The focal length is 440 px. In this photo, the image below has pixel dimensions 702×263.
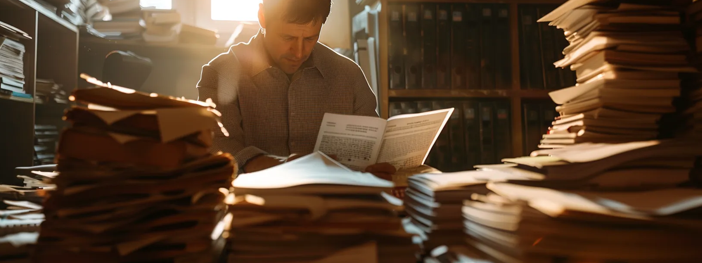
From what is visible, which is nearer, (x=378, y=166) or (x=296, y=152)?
(x=378, y=166)

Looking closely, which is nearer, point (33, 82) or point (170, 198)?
point (170, 198)

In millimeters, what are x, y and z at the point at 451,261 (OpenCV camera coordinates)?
(115, 148, 511)

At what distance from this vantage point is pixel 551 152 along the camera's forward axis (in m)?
0.70

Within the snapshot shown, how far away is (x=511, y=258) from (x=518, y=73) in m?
2.13

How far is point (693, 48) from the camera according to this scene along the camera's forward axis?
984 millimetres

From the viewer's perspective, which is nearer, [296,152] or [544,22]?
[296,152]

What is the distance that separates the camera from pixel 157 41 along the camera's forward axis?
2587 mm

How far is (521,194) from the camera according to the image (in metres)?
0.46

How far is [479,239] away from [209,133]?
32 centimetres

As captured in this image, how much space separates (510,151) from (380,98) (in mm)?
755

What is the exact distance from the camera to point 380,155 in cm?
116

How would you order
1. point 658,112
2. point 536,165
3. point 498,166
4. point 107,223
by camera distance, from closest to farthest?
point 107,223 < point 536,165 < point 498,166 < point 658,112

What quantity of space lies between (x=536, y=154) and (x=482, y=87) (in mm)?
1485

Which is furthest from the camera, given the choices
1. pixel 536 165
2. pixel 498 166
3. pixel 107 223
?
pixel 498 166

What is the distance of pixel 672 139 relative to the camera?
56 cm

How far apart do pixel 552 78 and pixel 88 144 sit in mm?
2402

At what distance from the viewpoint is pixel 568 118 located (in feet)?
3.62

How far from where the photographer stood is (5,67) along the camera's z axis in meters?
1.95

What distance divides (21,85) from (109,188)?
85.6 inches

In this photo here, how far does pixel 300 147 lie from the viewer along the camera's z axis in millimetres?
1619

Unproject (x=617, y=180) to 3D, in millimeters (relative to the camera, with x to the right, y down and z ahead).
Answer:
(317, 58, 532)

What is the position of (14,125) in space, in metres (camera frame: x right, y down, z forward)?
(-1.69, -0.03, 2.21)
